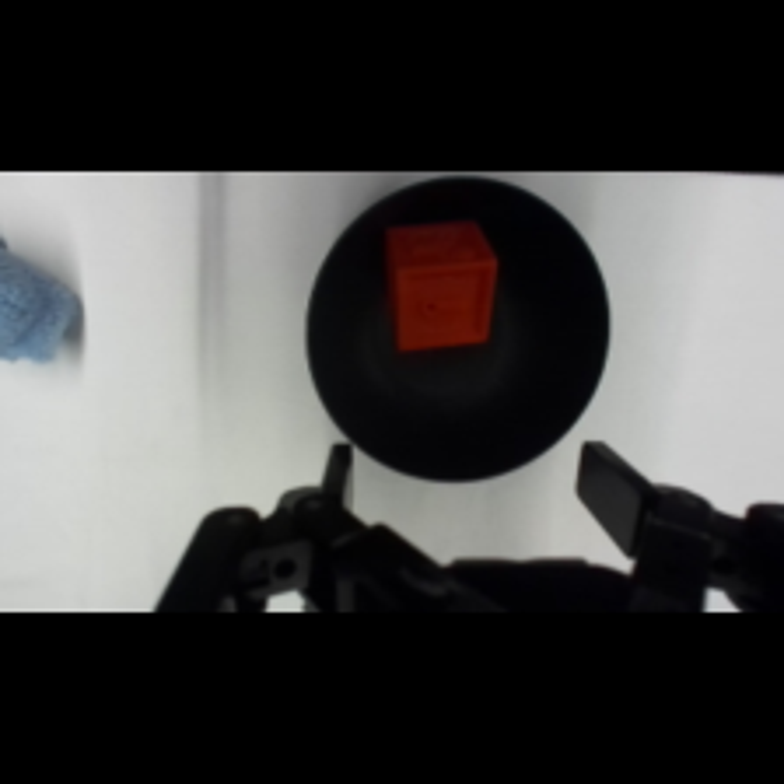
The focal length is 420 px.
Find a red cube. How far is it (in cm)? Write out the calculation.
Position in the image: (442, 285)
Opposite edges: (437, 226), (449, 345)
Size in the image = sqrt((449 - 437)**2 + (345 - 226)**2) = 120 px
Actual size ~ 6.8 cm
Distance = focal length * actual size / size in the image = 420 * 6.8 / 120 = 23.8 cm
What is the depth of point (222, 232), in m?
0.286
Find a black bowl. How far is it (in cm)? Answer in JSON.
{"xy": [355, 393], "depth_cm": 27.6}
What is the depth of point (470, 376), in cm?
30.4
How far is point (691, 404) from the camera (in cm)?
31.8
